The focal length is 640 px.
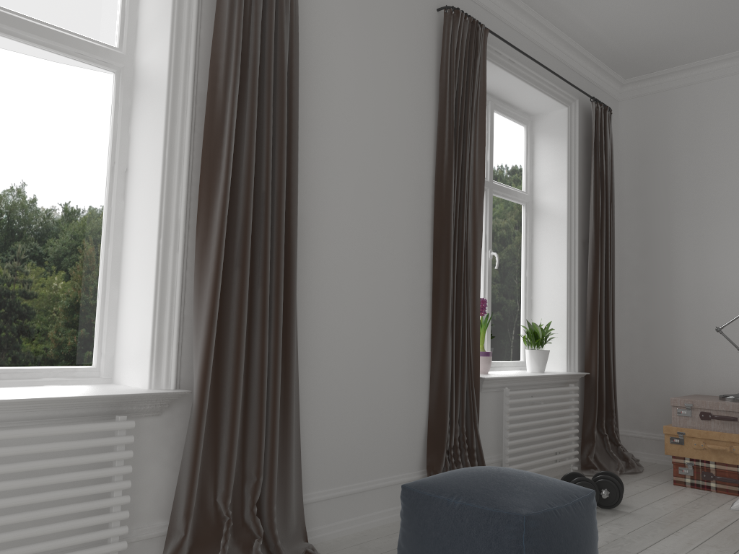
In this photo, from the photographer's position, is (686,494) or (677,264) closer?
(686,494)

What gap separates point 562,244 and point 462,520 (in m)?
2.99

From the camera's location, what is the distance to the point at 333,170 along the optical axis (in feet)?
9.58

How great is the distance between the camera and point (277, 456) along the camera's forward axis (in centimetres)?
238

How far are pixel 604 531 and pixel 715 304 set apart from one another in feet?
7.77

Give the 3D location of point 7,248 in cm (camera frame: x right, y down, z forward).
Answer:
(-128, -10, 226)

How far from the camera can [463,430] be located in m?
3.40

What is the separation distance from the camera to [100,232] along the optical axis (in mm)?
2496

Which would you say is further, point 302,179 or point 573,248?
point 573,248

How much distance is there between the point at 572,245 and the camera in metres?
4.64

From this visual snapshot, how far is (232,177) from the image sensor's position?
7.93 feet

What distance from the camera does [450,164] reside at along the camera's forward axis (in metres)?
3.44

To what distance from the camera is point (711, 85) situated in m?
4.82

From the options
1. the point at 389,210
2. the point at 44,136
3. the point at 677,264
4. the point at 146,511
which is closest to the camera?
the point at 146,511

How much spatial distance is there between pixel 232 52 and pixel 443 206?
1432 mm

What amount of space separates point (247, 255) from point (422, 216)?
4.18ft

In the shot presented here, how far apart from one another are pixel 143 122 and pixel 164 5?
1.48 ft

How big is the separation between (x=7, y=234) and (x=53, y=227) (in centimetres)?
16

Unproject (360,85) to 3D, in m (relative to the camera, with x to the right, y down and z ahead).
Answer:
(-0.04, -0.92, 3.07)

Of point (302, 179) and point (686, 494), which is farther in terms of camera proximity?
point (686, 494)

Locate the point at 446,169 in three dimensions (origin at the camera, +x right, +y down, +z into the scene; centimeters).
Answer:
(41, -58, 343)

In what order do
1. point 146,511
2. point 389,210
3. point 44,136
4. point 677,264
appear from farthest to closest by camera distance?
point 677,264
point 389,210
point 44,136
point 146,511

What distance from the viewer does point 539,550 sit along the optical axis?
1.96 meters
